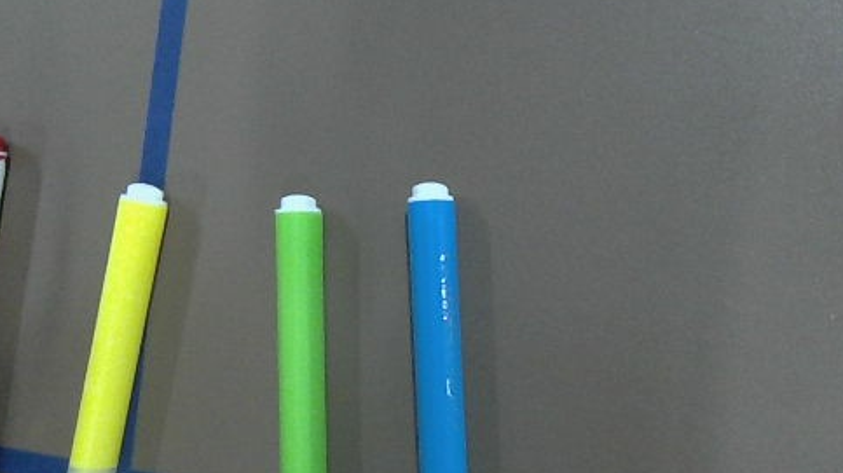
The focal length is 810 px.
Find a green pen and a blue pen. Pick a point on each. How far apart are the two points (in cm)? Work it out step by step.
Green pen: at (301, 329), depth ≈ 26.5 cm
Blue pen: at (433, 238), depth ≈ 26.0 cm
Difference across the image ≈ 5.3 cm
Depth difference = 26.5 - 26.0 = 0.5 cm
Distance = √(difference across the image² + depth difference²) = √(5.3² + 0.5²) = 5.3 cm
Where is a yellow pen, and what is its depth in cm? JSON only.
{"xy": [142, 210], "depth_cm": 27.5}
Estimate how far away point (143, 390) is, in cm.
28.4
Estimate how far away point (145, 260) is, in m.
0.277
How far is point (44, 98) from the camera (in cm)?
29.7
